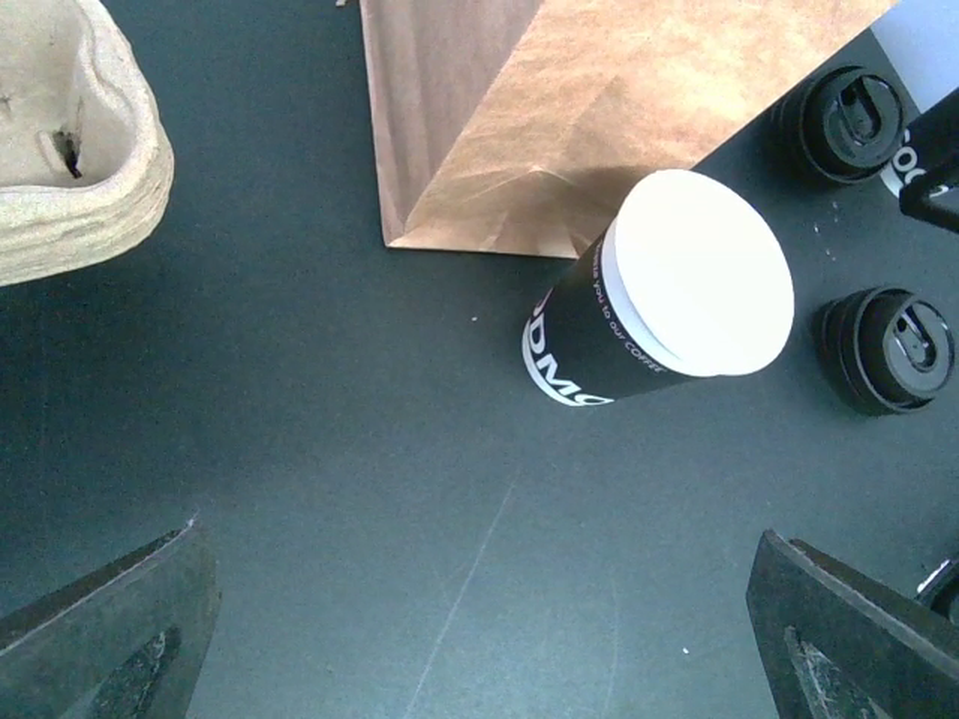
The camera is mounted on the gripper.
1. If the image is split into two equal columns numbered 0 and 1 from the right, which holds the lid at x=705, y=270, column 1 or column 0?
column 0
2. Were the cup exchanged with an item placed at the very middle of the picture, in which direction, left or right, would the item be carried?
right
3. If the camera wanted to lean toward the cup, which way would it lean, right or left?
right
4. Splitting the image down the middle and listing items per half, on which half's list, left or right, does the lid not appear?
left
